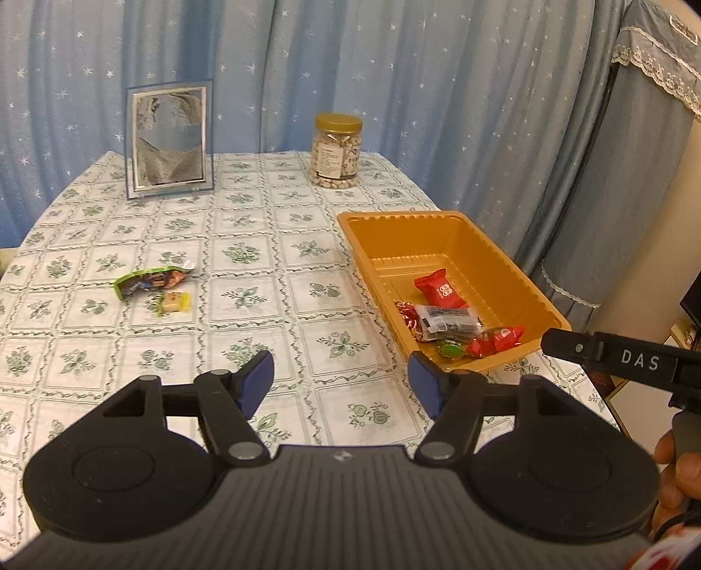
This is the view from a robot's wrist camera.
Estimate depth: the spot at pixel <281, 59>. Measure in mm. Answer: 664 mm.
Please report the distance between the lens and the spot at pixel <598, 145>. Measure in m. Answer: 0.894 m.
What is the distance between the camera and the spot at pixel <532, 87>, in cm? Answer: 93.7 cm.
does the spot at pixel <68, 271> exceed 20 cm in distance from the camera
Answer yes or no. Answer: Yes.
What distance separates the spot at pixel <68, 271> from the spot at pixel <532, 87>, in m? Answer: 1.459 m.
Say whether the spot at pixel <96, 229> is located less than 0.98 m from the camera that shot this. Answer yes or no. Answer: Yes.
